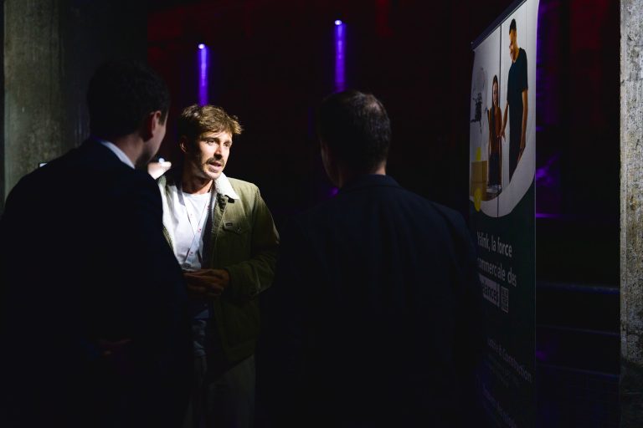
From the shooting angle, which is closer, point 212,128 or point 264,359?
point 264,359

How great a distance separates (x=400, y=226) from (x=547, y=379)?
1.94 metres

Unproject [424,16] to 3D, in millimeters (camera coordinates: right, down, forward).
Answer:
(1168, -2236, 6332)

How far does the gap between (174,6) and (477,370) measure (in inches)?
256

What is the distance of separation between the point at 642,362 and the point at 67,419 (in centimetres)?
212

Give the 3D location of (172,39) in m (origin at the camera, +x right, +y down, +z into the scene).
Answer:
(-2.18, -2.56, 8.23)

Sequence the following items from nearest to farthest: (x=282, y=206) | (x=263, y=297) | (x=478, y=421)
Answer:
(x=478, y=421), (x=263, y=297), (x=282, y=206)

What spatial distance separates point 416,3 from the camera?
20.9 ft

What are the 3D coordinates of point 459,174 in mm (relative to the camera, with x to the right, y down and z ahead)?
(1511, -436, 6152)

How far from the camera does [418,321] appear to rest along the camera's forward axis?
1.46m

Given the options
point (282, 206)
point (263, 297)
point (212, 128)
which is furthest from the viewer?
point (282, 206)

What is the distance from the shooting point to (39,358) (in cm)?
136

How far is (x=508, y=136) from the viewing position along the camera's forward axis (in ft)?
8.22

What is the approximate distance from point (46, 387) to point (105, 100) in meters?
0.73

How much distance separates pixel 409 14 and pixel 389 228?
5546 mm

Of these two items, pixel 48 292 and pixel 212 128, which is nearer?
pixel 48 292

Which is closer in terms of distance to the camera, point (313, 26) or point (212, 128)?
point (212, 128)

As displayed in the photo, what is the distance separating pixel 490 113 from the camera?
2.82 m

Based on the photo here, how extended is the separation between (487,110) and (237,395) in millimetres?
1857

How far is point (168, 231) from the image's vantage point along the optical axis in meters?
2.53

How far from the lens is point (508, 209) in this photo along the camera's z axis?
2.50 m

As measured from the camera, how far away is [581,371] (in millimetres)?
2793

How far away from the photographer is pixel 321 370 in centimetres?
146
